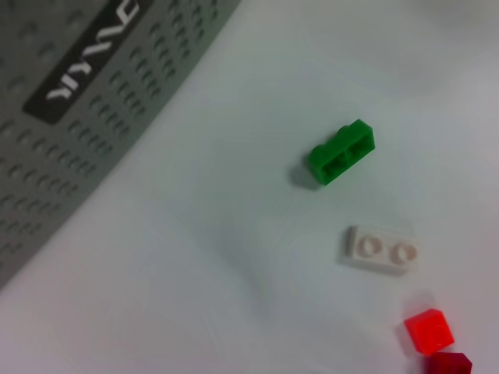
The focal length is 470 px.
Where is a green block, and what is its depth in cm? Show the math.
Location: (341, 151)
Endpoints: (311, 173), (371, 128)
Size in pixels = √((371 − 311)² + (173 − 128)²) = 75 px
Physical size ≈ 3.4 cm
Depth = focal length × physical size ÷ size in pixels = 470 × 3.4 ÷ 75 = 21.3 cm
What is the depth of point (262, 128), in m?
0.232
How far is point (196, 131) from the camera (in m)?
0.230
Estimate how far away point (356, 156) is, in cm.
22.7
